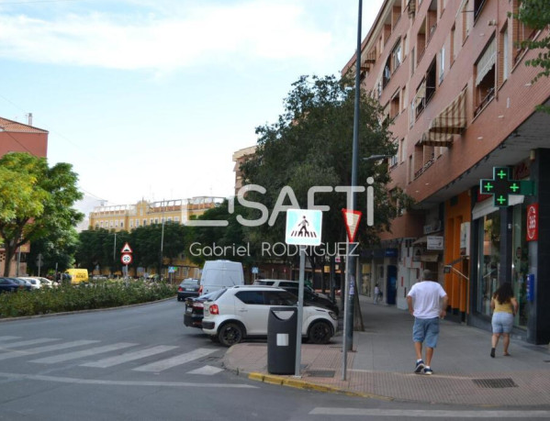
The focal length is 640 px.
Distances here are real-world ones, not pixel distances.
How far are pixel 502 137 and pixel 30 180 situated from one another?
3508 cm

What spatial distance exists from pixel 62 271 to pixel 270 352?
7058 centimetres

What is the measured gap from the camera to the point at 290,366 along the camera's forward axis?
11.7m

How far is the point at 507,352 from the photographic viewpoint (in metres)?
14.5

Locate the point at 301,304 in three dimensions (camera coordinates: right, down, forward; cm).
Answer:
(48, 169, 1162)

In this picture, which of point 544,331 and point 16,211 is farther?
point 16,211

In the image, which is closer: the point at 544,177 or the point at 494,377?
the point at 494,377

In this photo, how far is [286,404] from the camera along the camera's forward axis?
30.2 ft

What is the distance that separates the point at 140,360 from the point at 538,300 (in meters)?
9.81

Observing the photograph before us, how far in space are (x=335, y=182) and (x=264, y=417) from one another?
1492 centimetres

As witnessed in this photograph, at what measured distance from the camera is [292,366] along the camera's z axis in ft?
38.4

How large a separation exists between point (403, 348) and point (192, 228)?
62.5 m

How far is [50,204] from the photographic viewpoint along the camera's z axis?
48738 mm

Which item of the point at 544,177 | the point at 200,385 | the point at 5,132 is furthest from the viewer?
the point at 5,132

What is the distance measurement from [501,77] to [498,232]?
5209 millimetres

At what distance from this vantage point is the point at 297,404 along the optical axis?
9244mm

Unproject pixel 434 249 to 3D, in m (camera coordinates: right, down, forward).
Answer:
(7.40, 1.83, 29.76)

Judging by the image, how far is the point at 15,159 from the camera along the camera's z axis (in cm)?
4755

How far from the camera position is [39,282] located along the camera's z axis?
49.3m

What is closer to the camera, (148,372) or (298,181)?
(148,372)

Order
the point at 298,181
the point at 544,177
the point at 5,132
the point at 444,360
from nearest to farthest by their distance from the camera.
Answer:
the point at 444,360
the point at 544,177
the point at 298,181
the point at 5,132

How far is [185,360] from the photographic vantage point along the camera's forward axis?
1386 cm

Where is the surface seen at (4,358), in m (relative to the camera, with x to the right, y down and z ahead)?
(-5.42, 2.96, 12.86)
